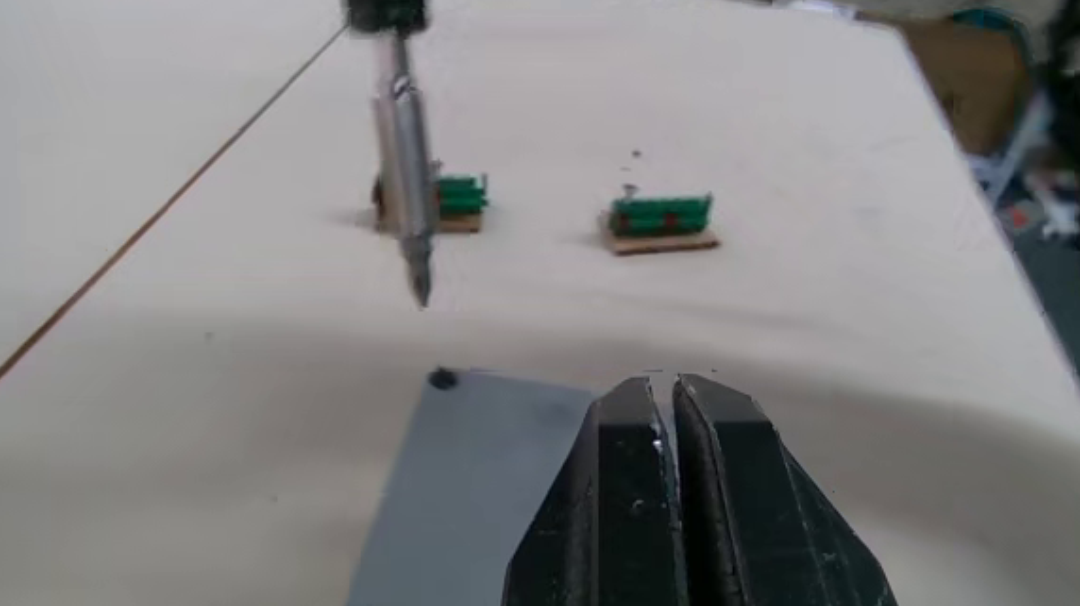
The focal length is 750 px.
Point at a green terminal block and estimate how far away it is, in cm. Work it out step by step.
Pixel: (659, 218)
Edges: (608, 219), (708, 215)
Apparent size = √((708 - 608)² + (219 - 215)²) = 100 px
Physical size ≈ 4.7 cm
Depth = focal length × physical size / apparent size = 750 × 4.7 / 100 = 35.2 cm
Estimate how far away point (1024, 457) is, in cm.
27.1
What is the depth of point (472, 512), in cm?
15.6
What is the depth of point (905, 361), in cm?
30.0
